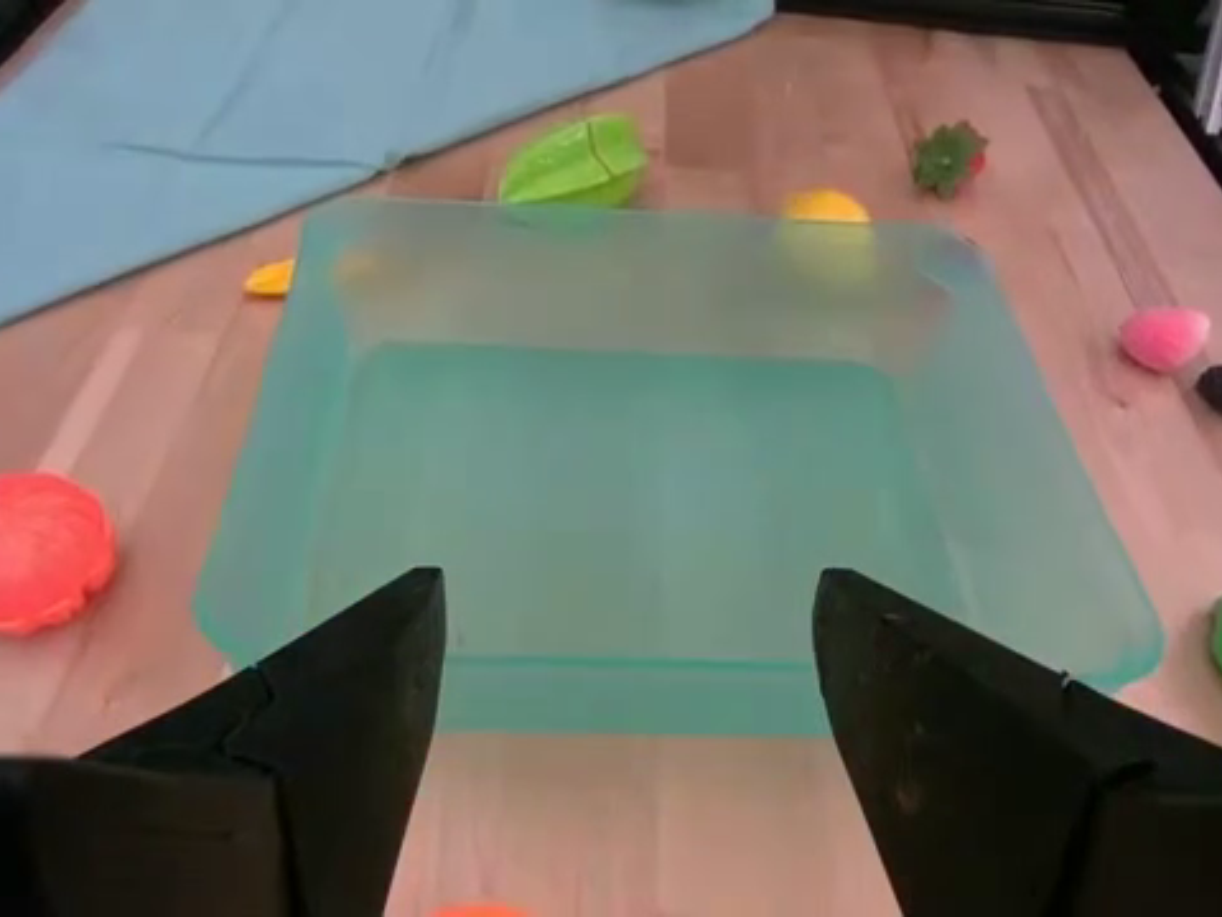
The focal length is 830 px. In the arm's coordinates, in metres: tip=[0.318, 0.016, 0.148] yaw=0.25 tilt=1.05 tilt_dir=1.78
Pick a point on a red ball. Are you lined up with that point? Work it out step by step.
Red ball: at (24, 538)
Spot straight below the gripper: (555, 896)
Error right in the picture ≈ -0.163 m
Error up in the picture ≈ 0.087 m
Picture right, in the arm's axes = (cos(yaw), sin(yaw)) = (cos(0.25), sin(0.25)) = (0.969, 0.247)
Picture up, in the arm's axes = (-sin(yaw), cos(yaw)) = (-0.247, 0.969)
Move = error right * picture right + error up * picture up = -0.163 * (0.969, 0.247) + 0.087 * (-0.247, 0.969) = (-0.179, 0.044) m
Goal = tip + move = (0.318, 0.016) + (-0.179, 0.044) = (0.139, 0.060) m
Distance to move = sqrt((-0.179)^2 + 0.044^2) = 0.184 m
Lined up (within 0.02 m)? 0.184 >= 0.02, so no
